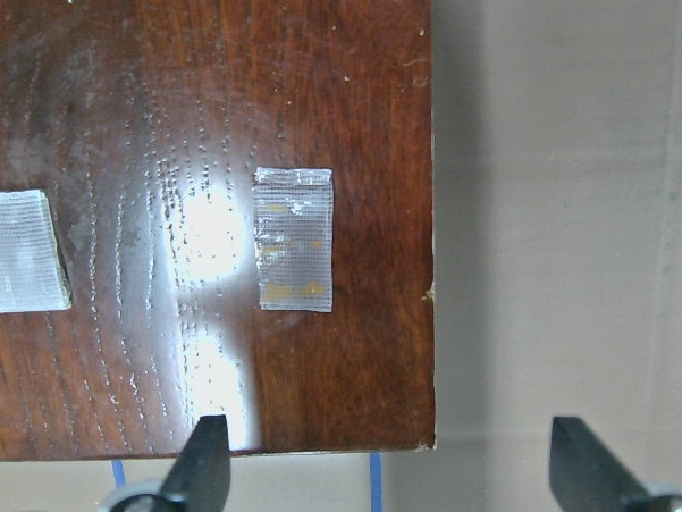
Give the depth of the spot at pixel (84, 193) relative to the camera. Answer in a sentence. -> The camera sees the spot at pixel (84, 193) at a depth of 218 mm.
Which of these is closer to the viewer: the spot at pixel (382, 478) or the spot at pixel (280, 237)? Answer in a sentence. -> Of the spot at pixel (382, 478) and the spot at pixel (280, 237), nearest the camera position is the spot at pixel (280, 237).
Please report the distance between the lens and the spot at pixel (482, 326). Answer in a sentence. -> Looking through the camera, the spot at pixel (482, 326) is about 445 mm away.
